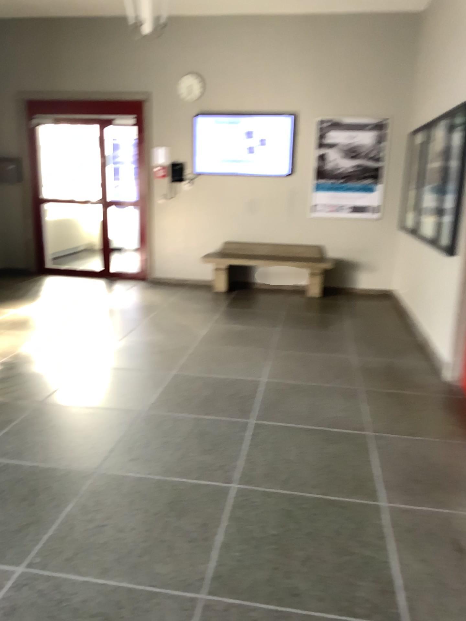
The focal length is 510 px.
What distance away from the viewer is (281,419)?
3100mm

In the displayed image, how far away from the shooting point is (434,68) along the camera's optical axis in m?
4.88

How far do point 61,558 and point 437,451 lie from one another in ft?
6.38

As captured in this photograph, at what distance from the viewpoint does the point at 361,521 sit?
2.20 meters

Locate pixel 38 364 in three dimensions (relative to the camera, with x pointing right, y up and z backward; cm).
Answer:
(-150, -42, -394)

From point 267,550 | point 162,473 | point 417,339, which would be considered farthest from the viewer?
point 417,339

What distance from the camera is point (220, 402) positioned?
3.31 metres

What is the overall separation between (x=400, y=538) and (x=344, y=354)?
89.6 inches

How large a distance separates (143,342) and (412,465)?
2544 mm

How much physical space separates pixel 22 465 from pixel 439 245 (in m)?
3.56

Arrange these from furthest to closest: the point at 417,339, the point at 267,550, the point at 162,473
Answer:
the point at 417,339, the point at 162,473, the point at 267,550

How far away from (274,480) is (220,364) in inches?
62.0

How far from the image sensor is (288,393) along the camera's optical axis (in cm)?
349

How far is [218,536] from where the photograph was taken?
2.08m

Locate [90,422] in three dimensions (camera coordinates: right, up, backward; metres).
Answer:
(-0.85, -0.67, -3.02)

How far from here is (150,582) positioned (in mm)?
1837

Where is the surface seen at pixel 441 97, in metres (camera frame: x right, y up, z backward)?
(1.84, 1.88, -4.55)

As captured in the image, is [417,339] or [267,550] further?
[417,339]

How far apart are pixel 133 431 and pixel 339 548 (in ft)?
4.41

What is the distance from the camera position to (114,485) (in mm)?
2404

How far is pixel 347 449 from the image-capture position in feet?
9.13
